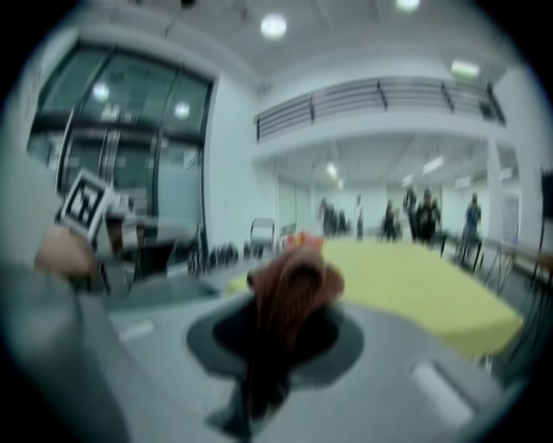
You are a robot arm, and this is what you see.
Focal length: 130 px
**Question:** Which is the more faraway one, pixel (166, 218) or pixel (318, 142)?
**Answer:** It's pixel (318, 142).

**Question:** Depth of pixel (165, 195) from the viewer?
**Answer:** Close to 6.2 feet.

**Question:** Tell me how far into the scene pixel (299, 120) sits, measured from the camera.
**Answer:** The depth is 8.2 feet.

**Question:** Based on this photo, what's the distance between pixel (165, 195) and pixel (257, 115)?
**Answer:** The distance is about 10.8 feet.

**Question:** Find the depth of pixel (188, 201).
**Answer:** The camera is 7.5 feet from pixel (188, 201).

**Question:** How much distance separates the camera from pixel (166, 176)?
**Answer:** Maybe 6.2 feet.

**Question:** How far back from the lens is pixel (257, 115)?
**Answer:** Roughly 10.4 feet.

